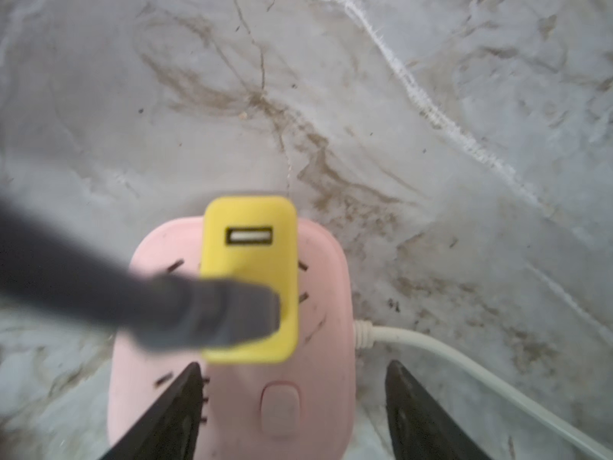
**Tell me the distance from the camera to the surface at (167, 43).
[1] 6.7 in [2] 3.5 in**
[1]

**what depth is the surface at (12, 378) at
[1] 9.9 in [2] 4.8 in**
[2]

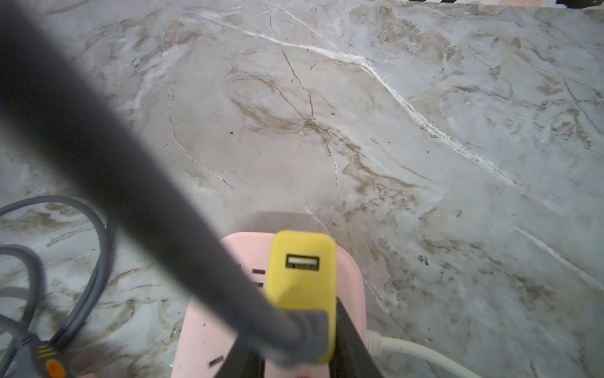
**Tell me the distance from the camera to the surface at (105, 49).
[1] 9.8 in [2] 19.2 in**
[1]

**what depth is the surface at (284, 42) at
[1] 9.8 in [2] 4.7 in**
[1]

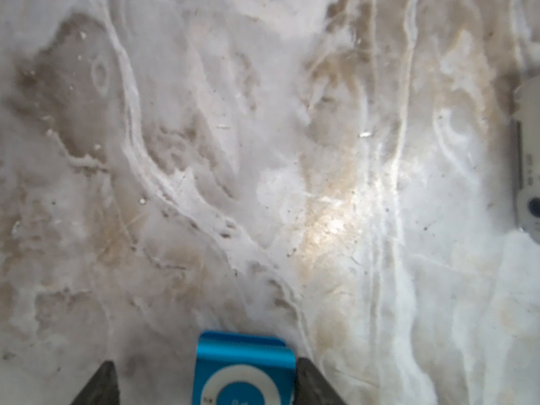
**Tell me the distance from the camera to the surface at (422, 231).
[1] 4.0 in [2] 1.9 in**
[1]

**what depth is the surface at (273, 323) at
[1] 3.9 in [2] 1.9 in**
[1]

